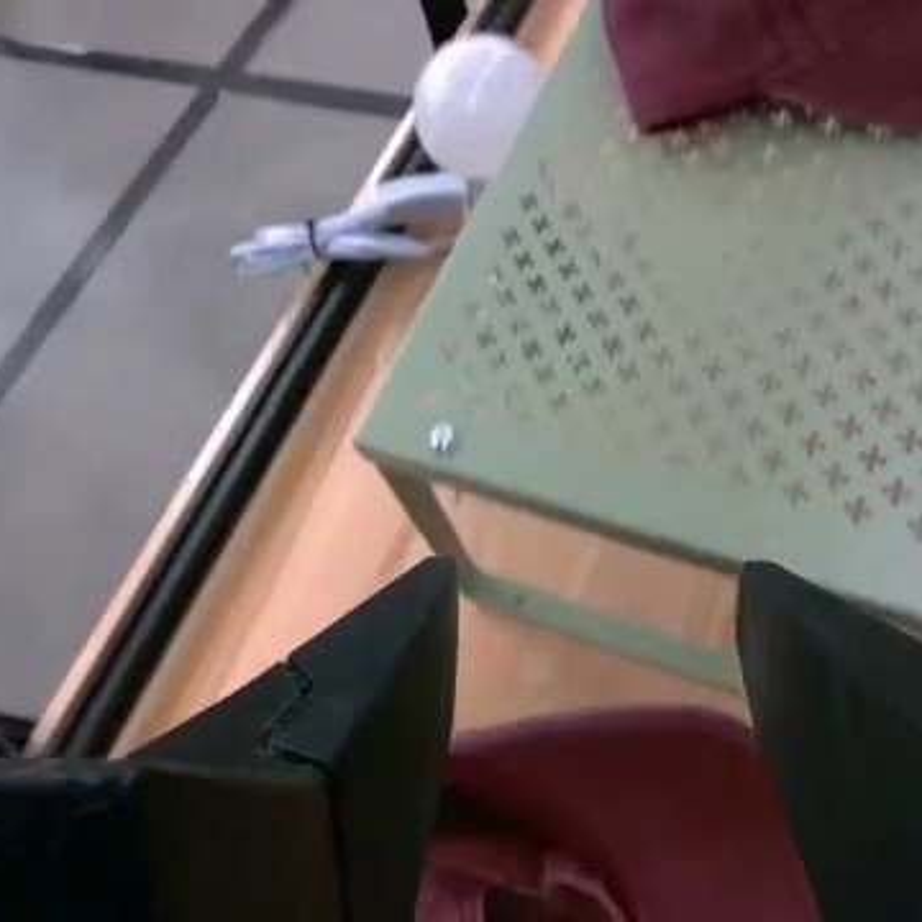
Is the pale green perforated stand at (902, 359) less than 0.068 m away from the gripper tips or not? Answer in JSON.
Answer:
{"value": false}
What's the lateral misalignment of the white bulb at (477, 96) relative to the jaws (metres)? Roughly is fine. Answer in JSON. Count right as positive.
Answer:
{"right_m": -0.03}
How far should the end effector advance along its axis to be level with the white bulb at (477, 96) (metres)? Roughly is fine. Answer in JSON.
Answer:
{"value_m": 0.27}
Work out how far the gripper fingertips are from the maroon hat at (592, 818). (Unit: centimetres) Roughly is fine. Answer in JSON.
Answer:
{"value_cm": 23}
